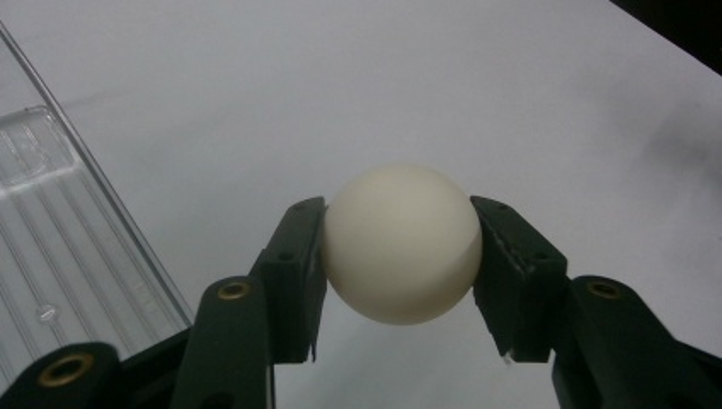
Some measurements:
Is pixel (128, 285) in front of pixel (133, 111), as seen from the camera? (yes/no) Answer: Yes
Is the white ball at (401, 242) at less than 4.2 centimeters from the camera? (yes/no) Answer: No
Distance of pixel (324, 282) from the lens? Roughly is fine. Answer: Depth: 9 centimeters.
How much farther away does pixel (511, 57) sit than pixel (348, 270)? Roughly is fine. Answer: 27 centimeters, approximately.
